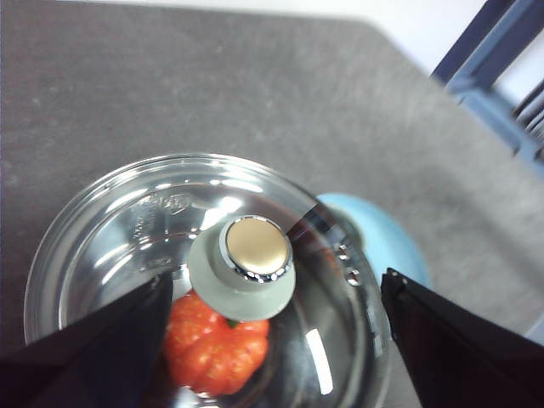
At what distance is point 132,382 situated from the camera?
101 mm

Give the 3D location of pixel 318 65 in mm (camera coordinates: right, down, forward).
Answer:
(82, -284, 793)

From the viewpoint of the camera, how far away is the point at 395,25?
3.814 feet

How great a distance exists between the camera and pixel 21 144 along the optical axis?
16.75 inches

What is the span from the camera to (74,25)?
1.900 feet

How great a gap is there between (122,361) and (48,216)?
13.81 inches

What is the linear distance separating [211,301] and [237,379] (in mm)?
76

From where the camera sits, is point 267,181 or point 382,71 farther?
point 382,71

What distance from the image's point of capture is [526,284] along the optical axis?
61.2 centimetres

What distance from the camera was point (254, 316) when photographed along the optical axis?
22.6cm

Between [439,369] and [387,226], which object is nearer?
[439,369]

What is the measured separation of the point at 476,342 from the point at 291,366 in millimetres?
263

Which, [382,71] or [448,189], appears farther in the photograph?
[382,71]

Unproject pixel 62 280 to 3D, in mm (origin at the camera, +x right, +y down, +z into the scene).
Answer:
(-136, 48, 244)

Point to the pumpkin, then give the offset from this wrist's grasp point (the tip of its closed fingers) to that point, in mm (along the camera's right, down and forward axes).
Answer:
(208, 348), offset (-48, 73, 134)

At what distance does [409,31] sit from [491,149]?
544mm

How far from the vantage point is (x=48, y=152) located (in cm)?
43.2

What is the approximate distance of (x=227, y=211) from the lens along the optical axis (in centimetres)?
34.1
